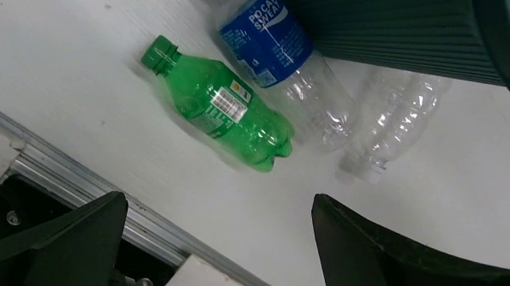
The approach depth from the fingertips to the bin located at (390, 4) is about 4.2 in.
Measured from the fingertips, the green bottle located at (222, 111) is 6.1 in away.
Right now, the metal rail located at (89, 186) is 9.1 in from the gripper tips.
The side of the gripper that the bin located at (390, 4) is on is the right.
